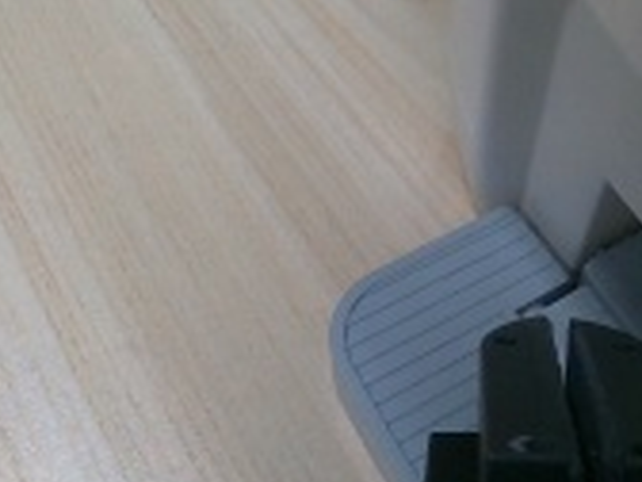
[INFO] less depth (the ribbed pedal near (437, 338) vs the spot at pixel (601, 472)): the spot at pixel (601, 472)
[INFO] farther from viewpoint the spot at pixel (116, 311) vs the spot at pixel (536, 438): the spot at pixel (116, 311)
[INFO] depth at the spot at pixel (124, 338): 132 mm
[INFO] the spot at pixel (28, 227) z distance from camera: 143 mm
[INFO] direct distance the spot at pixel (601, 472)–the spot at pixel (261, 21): 123 mm
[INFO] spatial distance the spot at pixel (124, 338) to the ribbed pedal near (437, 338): 54 mm
